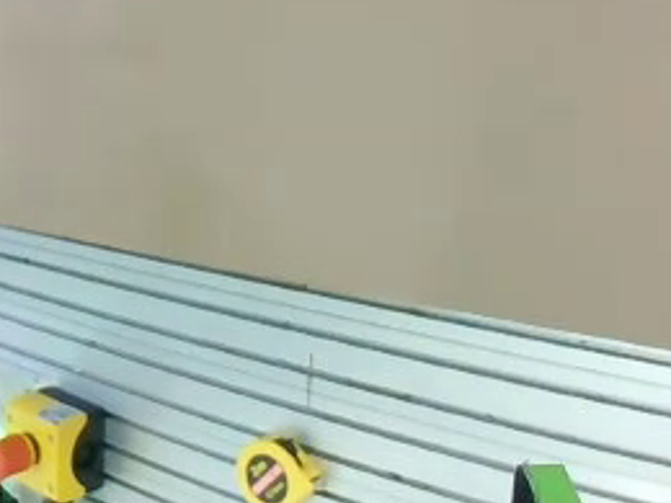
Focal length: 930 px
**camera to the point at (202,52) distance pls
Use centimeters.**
50.5

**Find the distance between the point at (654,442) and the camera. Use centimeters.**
53.4

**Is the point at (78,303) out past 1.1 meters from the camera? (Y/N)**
N.

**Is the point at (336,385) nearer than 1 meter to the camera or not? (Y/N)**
Y.

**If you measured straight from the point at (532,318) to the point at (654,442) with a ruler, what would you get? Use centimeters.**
17.3

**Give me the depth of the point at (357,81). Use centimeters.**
45.5

